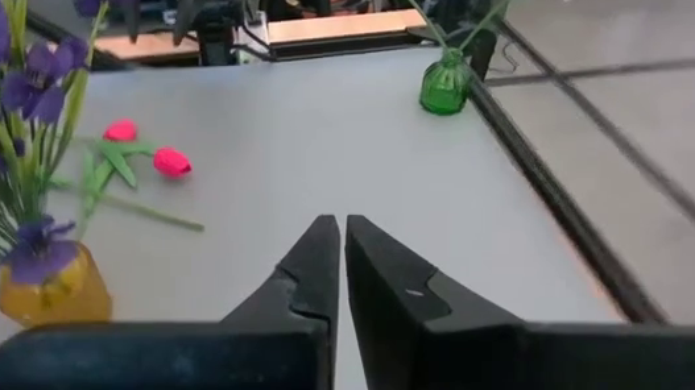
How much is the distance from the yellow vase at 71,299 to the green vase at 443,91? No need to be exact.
0.49 m
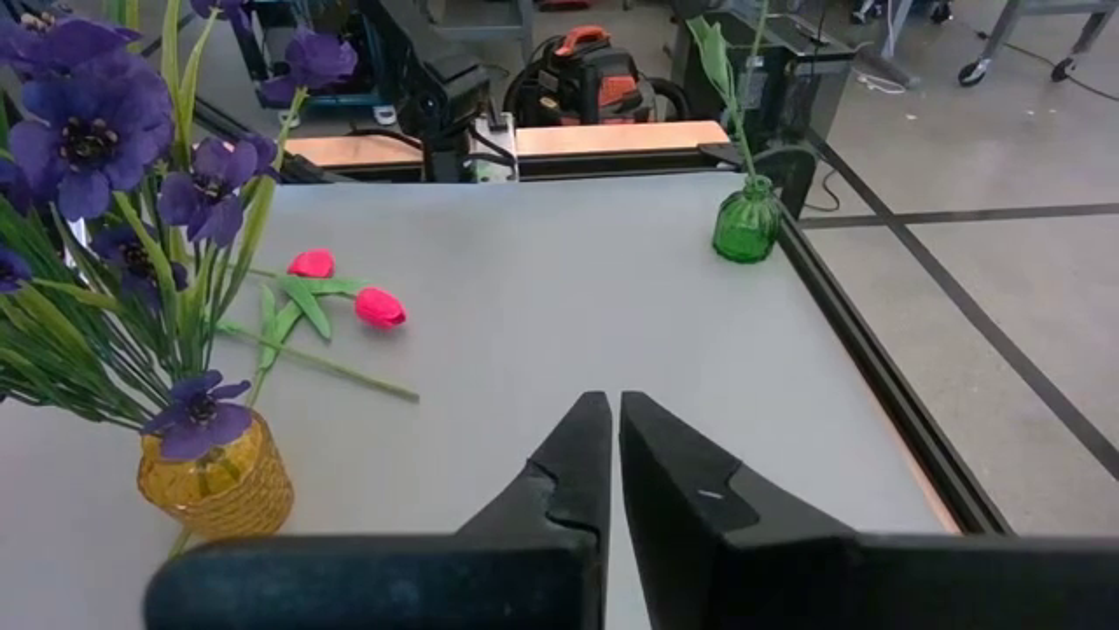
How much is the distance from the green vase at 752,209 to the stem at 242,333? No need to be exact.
0.50 m
